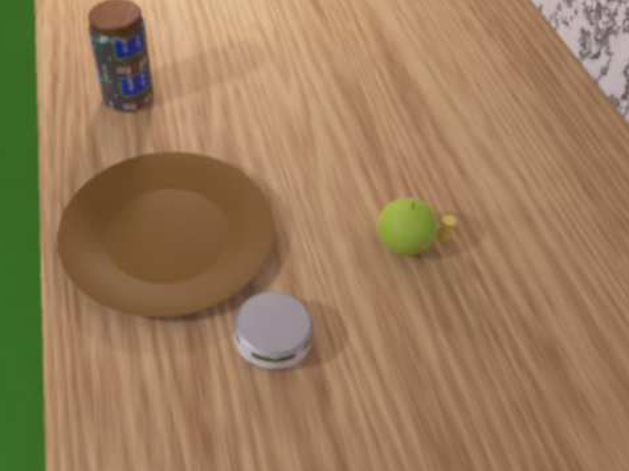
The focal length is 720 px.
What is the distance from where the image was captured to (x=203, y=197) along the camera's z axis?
3.040 ft

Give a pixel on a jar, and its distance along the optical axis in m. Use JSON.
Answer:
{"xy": [121, 54], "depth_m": 0.949}

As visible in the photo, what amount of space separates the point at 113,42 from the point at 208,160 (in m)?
0.199

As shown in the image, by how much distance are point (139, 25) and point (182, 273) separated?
1.140 feet

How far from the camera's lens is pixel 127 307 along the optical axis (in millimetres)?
794

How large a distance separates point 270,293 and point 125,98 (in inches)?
15.57

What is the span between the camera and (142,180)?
932 mm

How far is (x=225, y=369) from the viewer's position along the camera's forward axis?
0.773m

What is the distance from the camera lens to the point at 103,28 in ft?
3.021

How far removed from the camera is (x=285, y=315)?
78.3 centimetres

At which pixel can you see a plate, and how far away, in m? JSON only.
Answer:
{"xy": [166, 234], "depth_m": 0.883}

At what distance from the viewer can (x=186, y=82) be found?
108.0cm

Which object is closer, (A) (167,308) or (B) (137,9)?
(A) (167,308)

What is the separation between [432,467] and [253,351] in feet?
0.686

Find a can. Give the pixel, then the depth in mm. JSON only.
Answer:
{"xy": [273, 331], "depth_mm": 768}

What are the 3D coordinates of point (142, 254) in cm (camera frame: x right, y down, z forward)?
(-20.8, 2.3, 86.0)

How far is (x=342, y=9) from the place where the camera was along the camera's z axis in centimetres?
122.2

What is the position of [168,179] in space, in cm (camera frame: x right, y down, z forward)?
(-19.1, -7.4, 93.8)

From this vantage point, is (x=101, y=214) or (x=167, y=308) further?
(x=101, y=214)

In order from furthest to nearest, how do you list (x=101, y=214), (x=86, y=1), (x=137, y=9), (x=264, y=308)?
(x=86, y=1) > (x=137, y=9) > (x=101, y=214) > (x=264, y=308)
